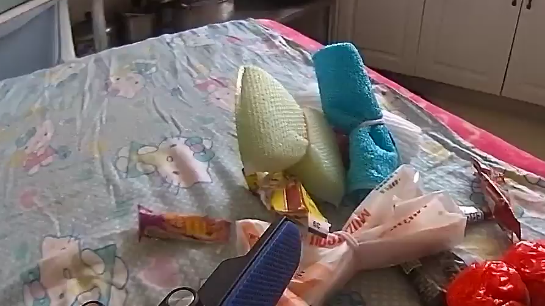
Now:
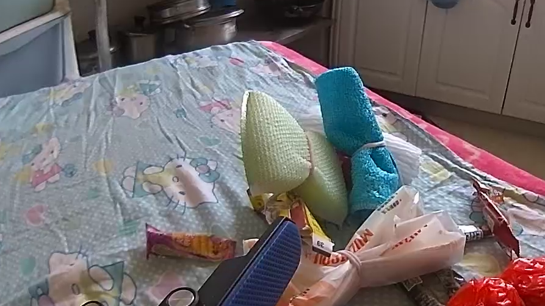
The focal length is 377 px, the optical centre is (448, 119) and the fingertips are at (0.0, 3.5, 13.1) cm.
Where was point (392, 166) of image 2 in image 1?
[391, 144]
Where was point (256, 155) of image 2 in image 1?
[251, 133]
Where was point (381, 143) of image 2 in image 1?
[379, 121]
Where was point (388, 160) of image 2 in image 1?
[387, 138]
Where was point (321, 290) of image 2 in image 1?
[316, 273]
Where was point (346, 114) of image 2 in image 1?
[344, 91]
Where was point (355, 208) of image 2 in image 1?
[353, 187]
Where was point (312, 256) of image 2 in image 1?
[308, 237]
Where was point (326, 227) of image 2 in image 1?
[322, 207]
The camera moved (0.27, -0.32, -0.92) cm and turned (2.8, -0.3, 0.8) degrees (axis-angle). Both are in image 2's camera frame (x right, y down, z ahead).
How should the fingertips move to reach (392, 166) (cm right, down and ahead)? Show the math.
In image 1: (391, 144)
Lens distortion: small
Corrected for the turn = (391, 144) rotated by (-2.8, 0.3, -0.8) degrees = (393, 163)
Disparity in y = 163 - 166 = -3 px, too small to triangulate
Estimated depth ≈ 34.3 cm
Right of the camera = (x - centre x) * depth / focal length = (392 - 448) * 34.3 / 377 = -5.1 cm
Down from the camera = (y - centre y) * depth / focal length = (166 - 119) * 34.3 / 377 = 4.3 cm
From the fingertips = (right, down, depth) - fingertips = (-5.1, 4.3, 34.3) - (0.0, 3.5, 13.1) = (-5.1, 0.8, 21.2) cm
If I closed now, would that point be between the fingertips? no
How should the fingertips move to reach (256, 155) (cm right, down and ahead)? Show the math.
In image 1: (251, 133)
Lens distortion: too large to triangulate
Estimated depth ≈ 22.8 cm
Right of the camera ≈ -12.9 cm
Down from the camera ≈ 2.4 cm
From the fingertips = (right, down, depth) - fingertips = (-12.9, 2.4, 22.8) - (0.0, 3.5, 13.1) = (-12.9, -1.1, 9.7) cm
If I closed now, would that point be between the fingertips? no
